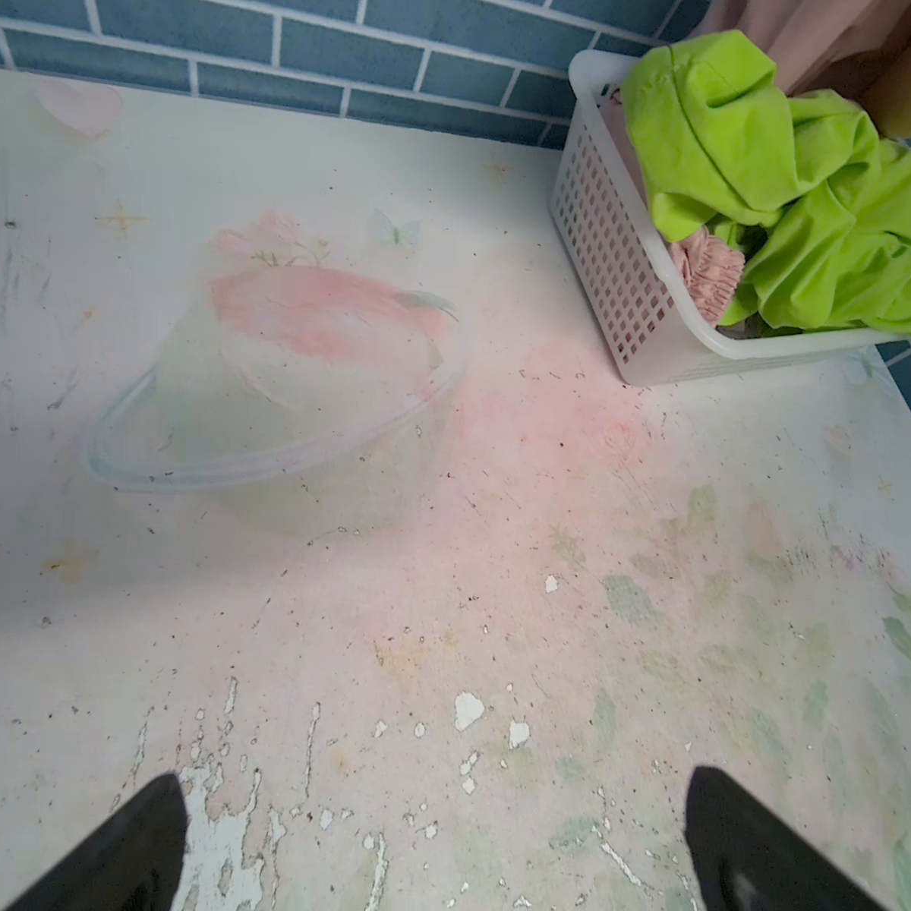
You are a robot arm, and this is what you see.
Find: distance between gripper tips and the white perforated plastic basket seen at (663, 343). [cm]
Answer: About 37.3 cm from the white perforated plastic basket seen at (663, 343).
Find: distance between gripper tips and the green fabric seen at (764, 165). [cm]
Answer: About 38.6 cm from the green fabric seen at (764, 165).
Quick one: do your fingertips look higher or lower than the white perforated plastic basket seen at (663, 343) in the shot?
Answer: In the shot, the fingertips appear lower than the white perforated plastic basket seen at (663, 343).
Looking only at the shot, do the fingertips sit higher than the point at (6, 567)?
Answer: No.
